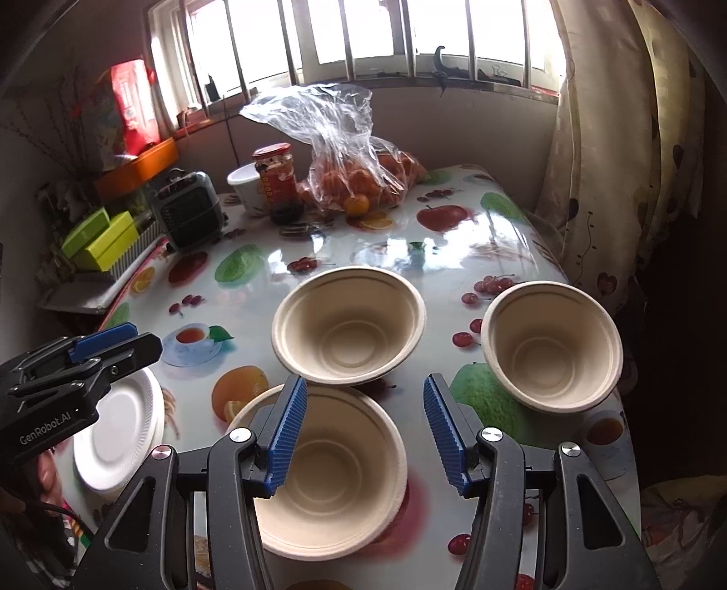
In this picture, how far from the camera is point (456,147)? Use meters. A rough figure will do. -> I'd estimate 0.56m.
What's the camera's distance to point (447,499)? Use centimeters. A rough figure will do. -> The camera is 17cm from point (447,499).
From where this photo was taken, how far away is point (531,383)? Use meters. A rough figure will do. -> Close to 0.21m.
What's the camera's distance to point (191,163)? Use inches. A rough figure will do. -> Looks like 25in.
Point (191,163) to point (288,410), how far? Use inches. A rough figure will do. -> Around 34in.
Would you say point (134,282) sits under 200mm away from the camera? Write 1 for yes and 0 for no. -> 0
